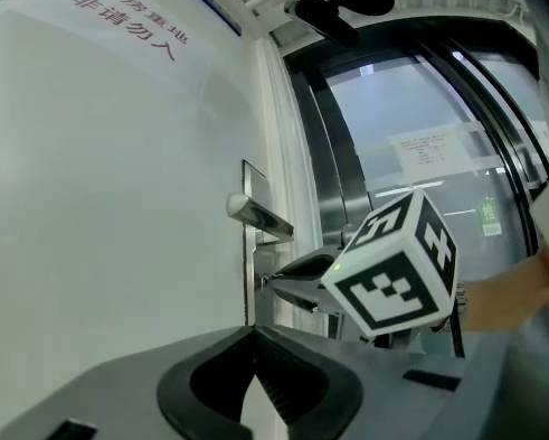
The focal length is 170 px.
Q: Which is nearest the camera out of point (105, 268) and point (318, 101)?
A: Point (105, 268).
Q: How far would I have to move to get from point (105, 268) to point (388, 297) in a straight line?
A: 18.9 centimeters.
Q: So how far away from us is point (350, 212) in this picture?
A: 66.2 centimeters.
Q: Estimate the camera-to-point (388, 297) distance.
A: 8.6 centimeters.
